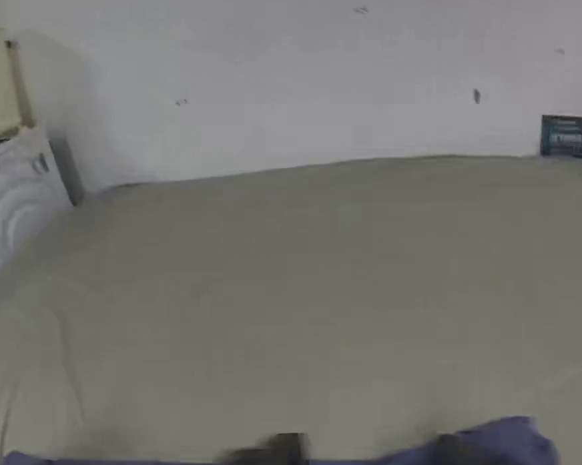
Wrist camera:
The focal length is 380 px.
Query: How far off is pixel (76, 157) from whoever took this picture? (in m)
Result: 1.516 m.
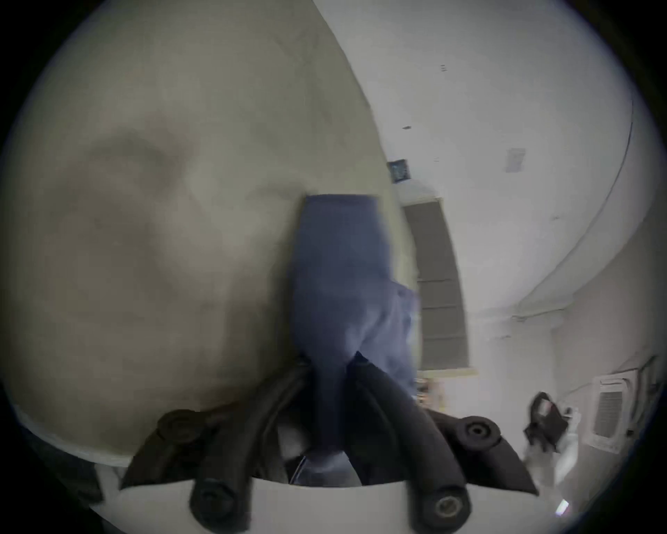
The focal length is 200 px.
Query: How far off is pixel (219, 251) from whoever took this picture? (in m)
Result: 0.069 m.
